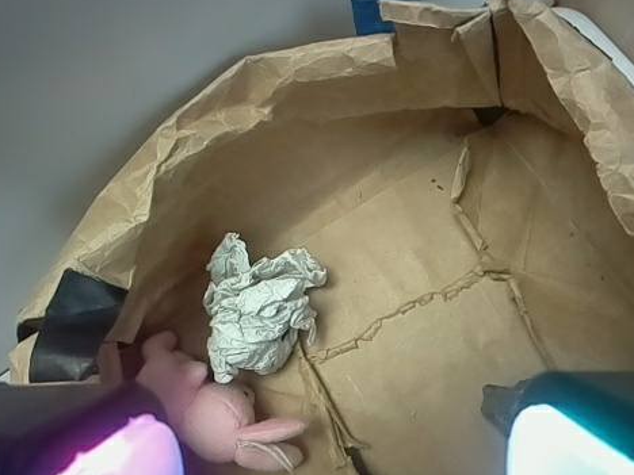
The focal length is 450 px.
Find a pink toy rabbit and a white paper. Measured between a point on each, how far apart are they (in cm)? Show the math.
Pink toy rabbit: at (224, 406), depth ≈ 20.3 cm
White paper: at (258, 303), depth ≈ 19.9 cm
Gap in the image plane ≈ 5.0 cm
Depth gap = 20.3 − 19.9 = 0.4 cm
Straight-line distance = √(gap in the image plane² + depth gap²) = √(5.0² + 0.4²) = 5.0 cm
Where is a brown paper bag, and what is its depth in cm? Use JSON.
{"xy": [366, 75], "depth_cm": 17.1}
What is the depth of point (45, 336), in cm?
14.9
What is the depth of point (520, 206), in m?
0.233
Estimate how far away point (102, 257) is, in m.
0.162
